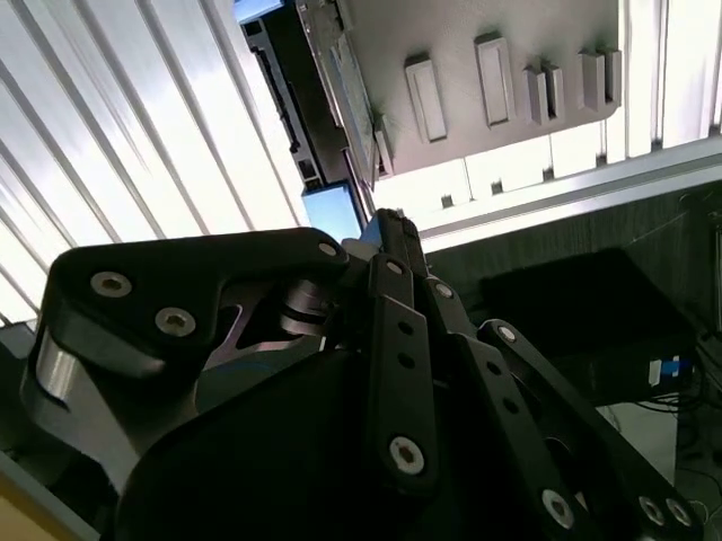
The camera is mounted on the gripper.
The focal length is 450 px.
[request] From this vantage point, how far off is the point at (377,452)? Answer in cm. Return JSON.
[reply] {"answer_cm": 6.3}
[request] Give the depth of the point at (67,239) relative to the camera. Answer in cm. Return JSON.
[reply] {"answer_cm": 38.3}
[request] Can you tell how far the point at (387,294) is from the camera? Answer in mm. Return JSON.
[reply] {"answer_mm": 108}
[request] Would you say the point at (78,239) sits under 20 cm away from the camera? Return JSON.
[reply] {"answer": false}
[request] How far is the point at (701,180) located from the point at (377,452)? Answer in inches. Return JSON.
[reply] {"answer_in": 15.5}
